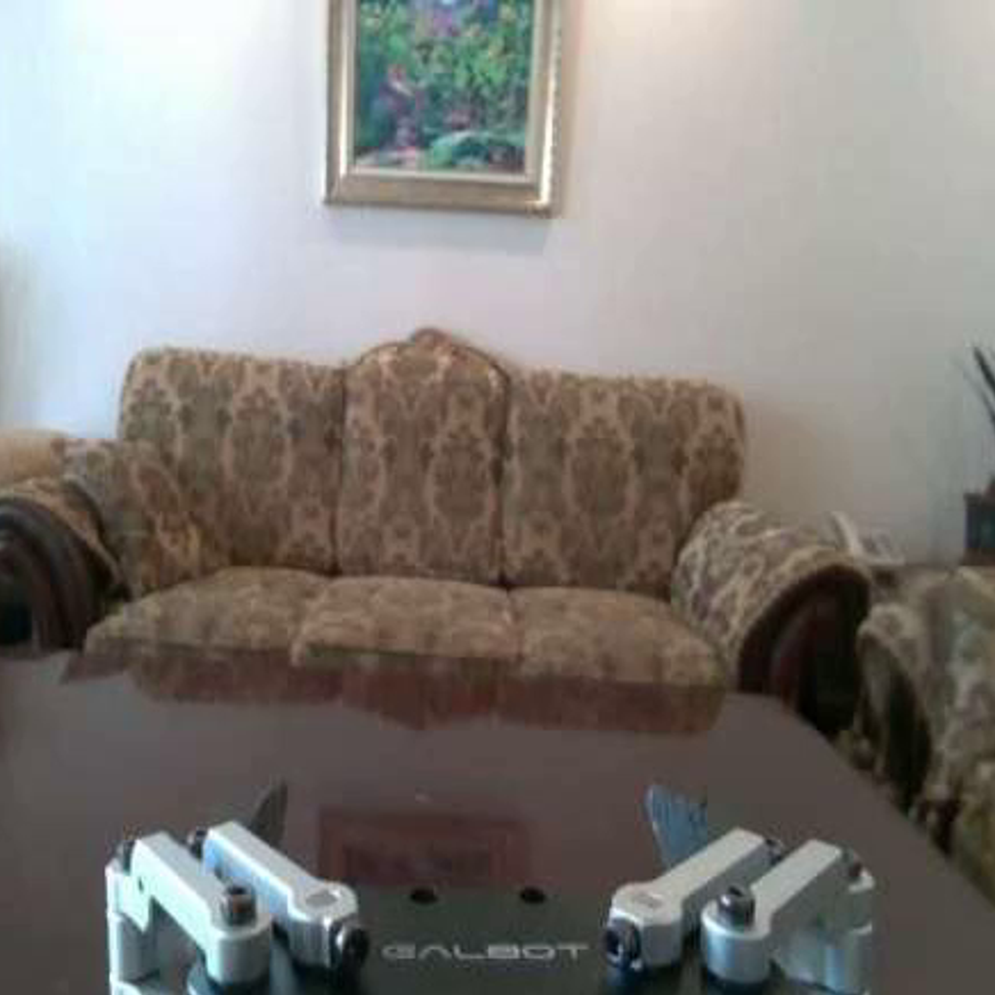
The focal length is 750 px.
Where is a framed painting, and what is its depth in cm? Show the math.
Location: (443, 85)
Edges: (330, 103), (556, 107)
Span in pixels = √((556 - 330)² + (107 - 103)²) = 226 px
Real span ≈ 79.6 cm
Distance from the camera = focal length · real span / span in pixels = 750 · 79.6 / 226 = 264.2 cm
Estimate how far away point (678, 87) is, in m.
2.58
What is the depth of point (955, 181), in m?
2.57
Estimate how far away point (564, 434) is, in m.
2.43
